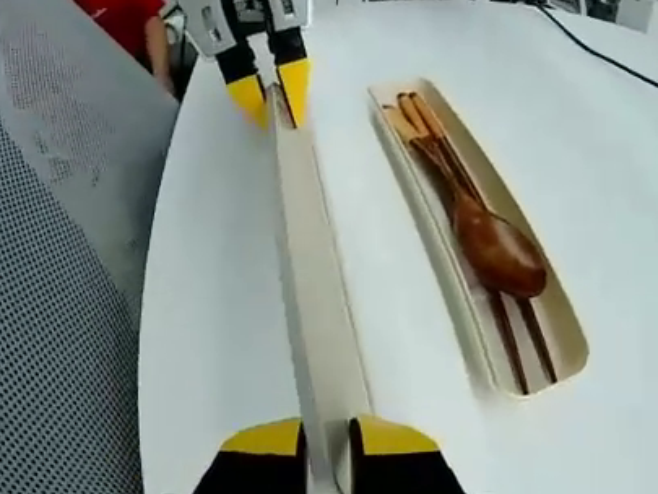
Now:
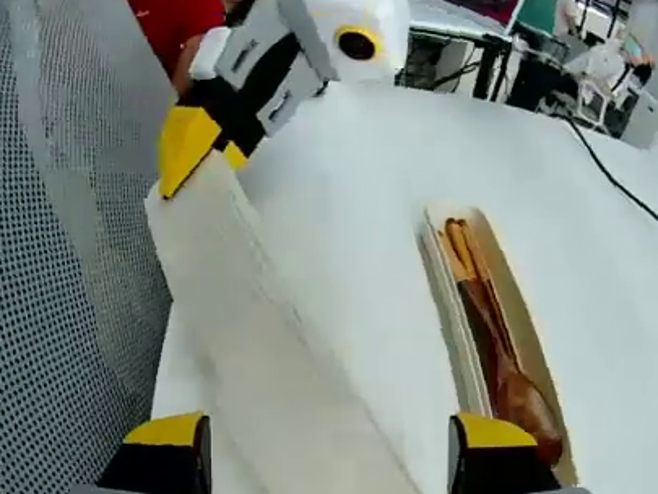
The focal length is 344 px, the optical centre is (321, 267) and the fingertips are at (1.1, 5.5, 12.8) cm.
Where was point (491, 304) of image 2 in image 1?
[449, 155]
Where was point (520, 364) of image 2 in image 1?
[488, 205]
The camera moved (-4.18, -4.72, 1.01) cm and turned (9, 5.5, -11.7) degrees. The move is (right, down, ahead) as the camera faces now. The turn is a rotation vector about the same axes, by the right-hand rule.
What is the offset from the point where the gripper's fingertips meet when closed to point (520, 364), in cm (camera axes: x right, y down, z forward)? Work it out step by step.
Match in image 1: (488, 205)
Lens distortion: too large to triangulate
Estimated depth: about 18.4 cm
Right of the camera: about 12.5 cm
Down from the camera: about 6.1 cm
Offset = (right, down, depth) - fingertips = (12.5, 6.1, 18.4) - (1.1, 5.5, 12.8) = (11.4, 0.6, 5.6) cm
Would closing now pinch that exact spot? no
